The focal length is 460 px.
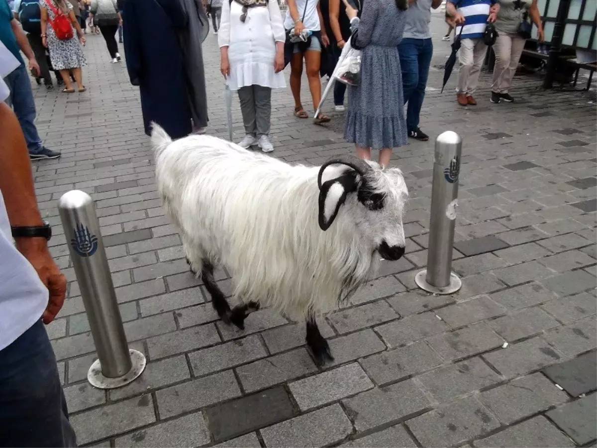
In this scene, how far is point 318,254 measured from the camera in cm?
246

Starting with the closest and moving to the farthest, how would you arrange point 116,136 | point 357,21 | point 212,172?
point 212,172, point 357,21, point 116,136

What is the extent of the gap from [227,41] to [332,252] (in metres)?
4.23

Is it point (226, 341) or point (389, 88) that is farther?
point (389, 88)

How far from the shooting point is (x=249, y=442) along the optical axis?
7.61ft

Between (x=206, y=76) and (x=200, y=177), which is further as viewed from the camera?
(x=206, y=76)

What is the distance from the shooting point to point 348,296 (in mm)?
2619

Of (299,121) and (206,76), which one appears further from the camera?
(206,76)

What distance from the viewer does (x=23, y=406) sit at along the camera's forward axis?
50.4 inches

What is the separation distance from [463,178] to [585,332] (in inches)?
104

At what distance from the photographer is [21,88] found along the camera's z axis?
19.7ft

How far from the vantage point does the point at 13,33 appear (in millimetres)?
5613

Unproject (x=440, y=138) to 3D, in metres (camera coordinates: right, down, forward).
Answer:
(0.95, -0.57, 3.09)

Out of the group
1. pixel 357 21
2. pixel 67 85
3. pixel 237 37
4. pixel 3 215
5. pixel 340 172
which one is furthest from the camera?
pixel 67 85

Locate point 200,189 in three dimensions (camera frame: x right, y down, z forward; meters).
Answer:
(-0.63, -0.22, 2.93)

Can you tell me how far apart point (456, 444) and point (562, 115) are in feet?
22.6

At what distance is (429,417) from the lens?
7.86 feet

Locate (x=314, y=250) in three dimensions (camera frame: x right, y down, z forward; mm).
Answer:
(87, 140, 2465)

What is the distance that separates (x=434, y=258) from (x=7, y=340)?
2.80 meters

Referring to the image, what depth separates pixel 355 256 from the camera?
2.42 m

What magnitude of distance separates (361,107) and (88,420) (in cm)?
374

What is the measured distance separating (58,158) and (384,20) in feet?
16.2

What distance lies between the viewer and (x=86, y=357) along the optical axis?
115 inches
